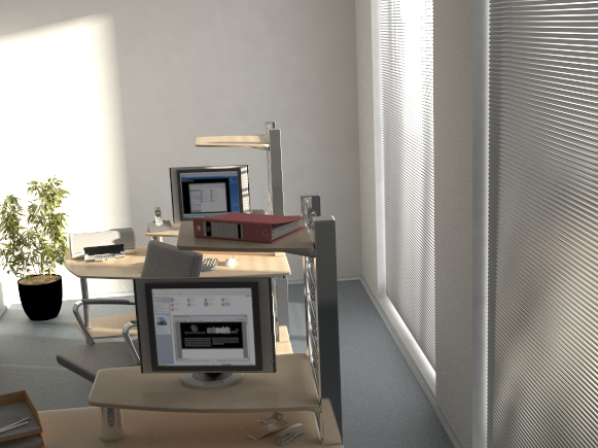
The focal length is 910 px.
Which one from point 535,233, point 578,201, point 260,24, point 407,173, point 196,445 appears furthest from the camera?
point 260,24

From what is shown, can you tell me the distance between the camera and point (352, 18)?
759cm

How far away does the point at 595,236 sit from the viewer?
9.86ft

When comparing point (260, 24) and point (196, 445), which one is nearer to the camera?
point (196, 445)

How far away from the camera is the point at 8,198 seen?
23.0 ft

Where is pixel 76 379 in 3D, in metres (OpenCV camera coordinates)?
(-1.44, 1.01, 6.06)

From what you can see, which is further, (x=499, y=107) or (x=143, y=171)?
(x=143, y=171)

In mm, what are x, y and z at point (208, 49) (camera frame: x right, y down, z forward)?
(-733, -1419, 7548)

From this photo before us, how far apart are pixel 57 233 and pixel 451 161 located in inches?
149

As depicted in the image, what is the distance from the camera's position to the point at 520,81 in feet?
12.1

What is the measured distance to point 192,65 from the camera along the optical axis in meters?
7.57

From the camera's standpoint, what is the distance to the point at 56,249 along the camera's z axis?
7.79 m

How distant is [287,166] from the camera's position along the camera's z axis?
780 centimetres

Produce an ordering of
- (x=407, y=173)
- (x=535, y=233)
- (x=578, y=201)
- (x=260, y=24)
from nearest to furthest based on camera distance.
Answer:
1. (x=578, y=201)
2. (x=535, y=233)
3. (x=407, y=173)
4. (x=260, y=24)

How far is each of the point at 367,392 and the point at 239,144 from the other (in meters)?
1.77

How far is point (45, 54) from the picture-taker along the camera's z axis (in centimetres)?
745

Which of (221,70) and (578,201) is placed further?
(221,70)

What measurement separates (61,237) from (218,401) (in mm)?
4303

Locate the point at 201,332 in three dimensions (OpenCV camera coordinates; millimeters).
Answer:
(-366, 407, 3469)

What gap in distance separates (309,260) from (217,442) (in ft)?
2.58

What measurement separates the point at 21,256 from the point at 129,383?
12.9 feet

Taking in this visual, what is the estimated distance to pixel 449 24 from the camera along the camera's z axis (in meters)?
4.52

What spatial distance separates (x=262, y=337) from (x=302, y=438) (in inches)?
15.8
